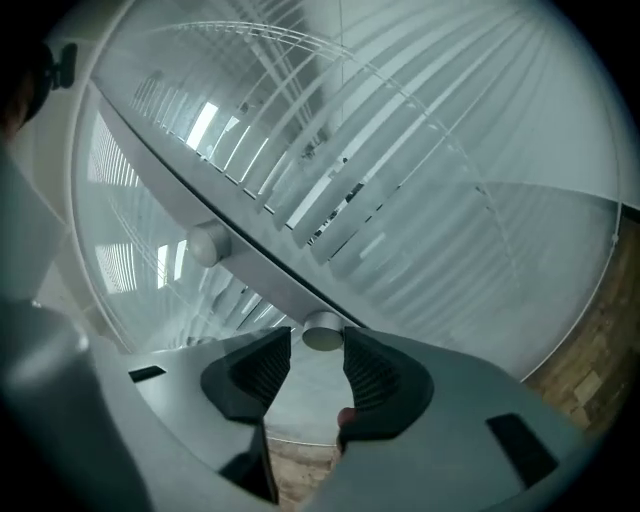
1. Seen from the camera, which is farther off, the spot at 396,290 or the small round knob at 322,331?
the spot at 396,290
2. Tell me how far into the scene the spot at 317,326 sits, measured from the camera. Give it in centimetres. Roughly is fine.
about 10 centimetres
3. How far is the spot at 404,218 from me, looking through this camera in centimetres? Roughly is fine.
about 11 centimetres
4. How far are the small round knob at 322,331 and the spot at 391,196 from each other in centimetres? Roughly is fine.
about 11 centimetres
